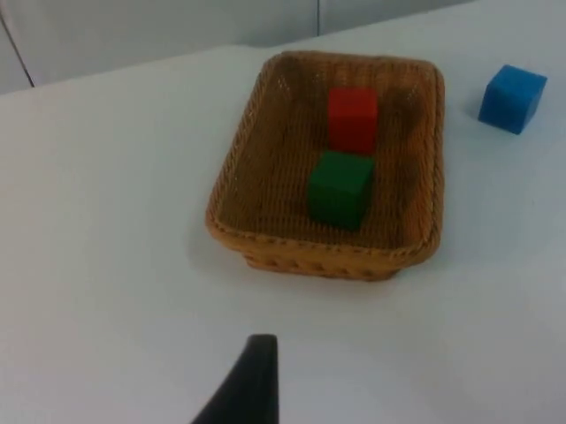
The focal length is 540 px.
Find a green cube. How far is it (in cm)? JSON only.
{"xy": [340, 180], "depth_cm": 47.7}
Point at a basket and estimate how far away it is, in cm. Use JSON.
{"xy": [256, 212], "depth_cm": 52.4}
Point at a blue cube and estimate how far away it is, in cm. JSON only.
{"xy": [514, 92], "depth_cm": 57.7}
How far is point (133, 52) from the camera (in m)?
0.712
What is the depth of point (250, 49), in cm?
74.2
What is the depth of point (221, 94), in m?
0.677
